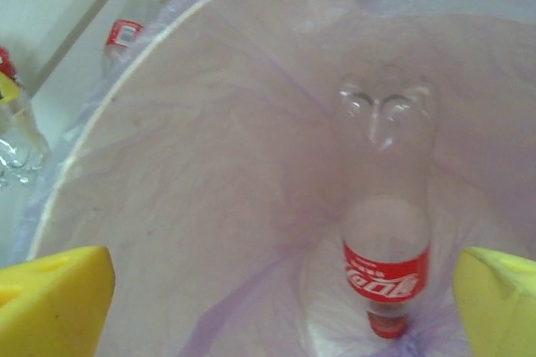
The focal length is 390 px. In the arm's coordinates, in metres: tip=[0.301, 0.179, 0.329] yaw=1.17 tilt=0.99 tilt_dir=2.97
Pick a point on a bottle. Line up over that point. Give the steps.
Bottle: pixel (387, 112)
Going straight down, the gripper lands at: (384, 312)
Offset right in the picture ≈ 0.026 m
Offset up in the picture ≈ 0.093 m
Picture right, in the arm's axes = (cos(yaw), sin(yaw)) = (cos(1.17), sin(1.17)) = (0.390, 0.921)
Picture up, in the arm's axes = (-sin(yaw), cos(yaw)) = (-0.921, 0.390)
Move = offset right × picture right + offset up × picture up = 0.026 × (0.390, 0.921) + 0.093 × (-0.921, 0.390) = (-0.076, 0.060) m
Target = tip + move = (0.301, 0.179) + (-0.076, 0.060) = (0.225, 0.239) m
Length of the move = √((-0.076)² + 0.060²) = 0.097 m
Lined up before the move (within 0.02 m)? 0.097 ≥ 0.02, so no
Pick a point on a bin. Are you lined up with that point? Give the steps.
Bin: pixel (196, 164)
Going straight down, the gripper lands at: (384, 312)
Offset right in the picture ≈ -0.082 m
Offset up in the picture ≈ 0.072 m
Picture right, in the arm's axes = (cos(yaw), sin(yaw)) = (cos(1.17), sin(1.17)) = (0.390, 0.921)
Picture up, in the arm's axes = (-sin(yaw), cos(yaw)) = (-0.921, 0.390)
Move = offset right × picture right + offset up × picture up = -0.082 × (0.390, 0.921) + 0.072 × (-0.921, 0.390) = (-0.098, -0.047) m
Target = tip + move = (0.301, 0.179) + (-0.098, -0.047) = (0.203, 0.132) m
Length of the move = √((-0.098)² + (-0.047)²) = 0.109 m
Lined up (within 0.02 m)? 0.109 ≥ 0.02, so no
